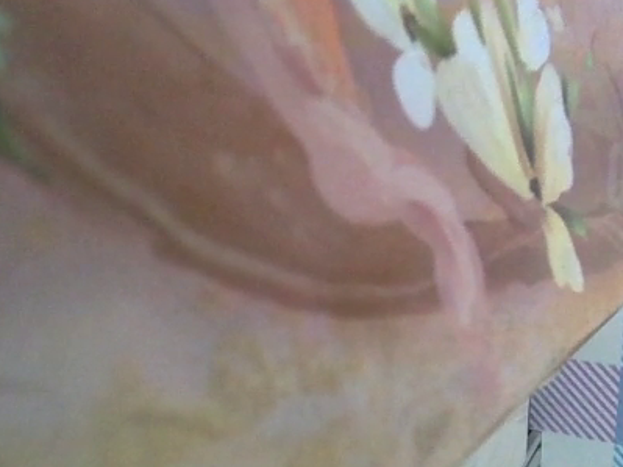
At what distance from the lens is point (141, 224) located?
46mm

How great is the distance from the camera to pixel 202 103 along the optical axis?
0.05 meters

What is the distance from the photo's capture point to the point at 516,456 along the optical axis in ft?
1.88

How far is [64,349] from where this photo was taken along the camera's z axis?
0.04 m

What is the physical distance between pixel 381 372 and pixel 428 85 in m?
0.03

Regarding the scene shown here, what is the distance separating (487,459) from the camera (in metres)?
0.49

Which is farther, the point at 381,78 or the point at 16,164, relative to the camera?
the point at 381,78

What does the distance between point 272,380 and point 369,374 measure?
11 mm

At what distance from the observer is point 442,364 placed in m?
0.07

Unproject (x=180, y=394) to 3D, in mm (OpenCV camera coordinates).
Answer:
(-10, 12, 46)

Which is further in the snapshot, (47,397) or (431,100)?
(431,100)

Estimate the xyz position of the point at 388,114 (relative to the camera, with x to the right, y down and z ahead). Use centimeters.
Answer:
(0.8, -1.2, 6.4)

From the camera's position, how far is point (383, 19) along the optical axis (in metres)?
0.07

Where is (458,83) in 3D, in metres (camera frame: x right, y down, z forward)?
(0.018, -0.018, 0.074)

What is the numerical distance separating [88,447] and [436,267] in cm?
4.0

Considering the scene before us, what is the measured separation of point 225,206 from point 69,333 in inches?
0.62

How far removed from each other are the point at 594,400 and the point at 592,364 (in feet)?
0.13

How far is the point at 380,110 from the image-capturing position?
0.209 ft

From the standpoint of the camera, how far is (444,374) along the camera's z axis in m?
0.07

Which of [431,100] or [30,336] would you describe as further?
[431,100]

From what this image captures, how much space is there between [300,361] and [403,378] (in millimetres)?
14
